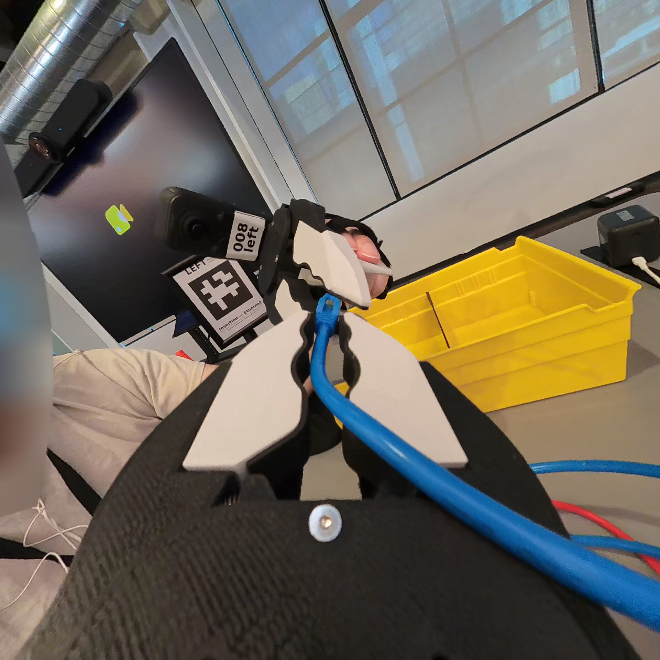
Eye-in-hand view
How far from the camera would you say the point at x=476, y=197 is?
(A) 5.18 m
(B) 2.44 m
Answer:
B
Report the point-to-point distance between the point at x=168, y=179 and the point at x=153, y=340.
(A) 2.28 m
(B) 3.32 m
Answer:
A
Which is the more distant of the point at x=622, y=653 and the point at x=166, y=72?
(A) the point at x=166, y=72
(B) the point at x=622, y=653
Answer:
A
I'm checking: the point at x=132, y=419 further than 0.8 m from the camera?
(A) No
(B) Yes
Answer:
A
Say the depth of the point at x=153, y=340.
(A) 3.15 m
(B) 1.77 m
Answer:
A
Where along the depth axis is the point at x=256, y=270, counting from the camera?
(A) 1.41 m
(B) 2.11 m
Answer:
A
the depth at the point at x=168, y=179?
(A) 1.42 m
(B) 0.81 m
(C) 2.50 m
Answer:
A
